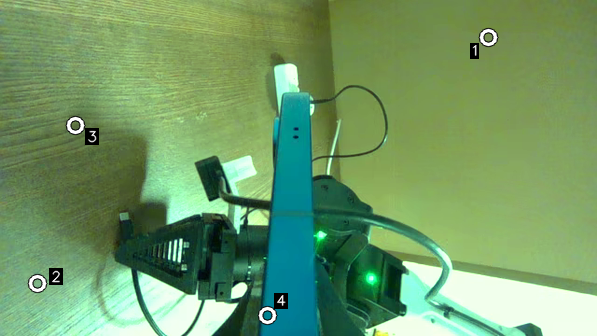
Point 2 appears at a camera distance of 23.1 centimeters.
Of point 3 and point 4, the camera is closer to point 4.
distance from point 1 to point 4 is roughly 91.3 centimeters
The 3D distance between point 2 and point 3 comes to 12.7 centimeters.
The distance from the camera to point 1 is 75.1 centimeters.
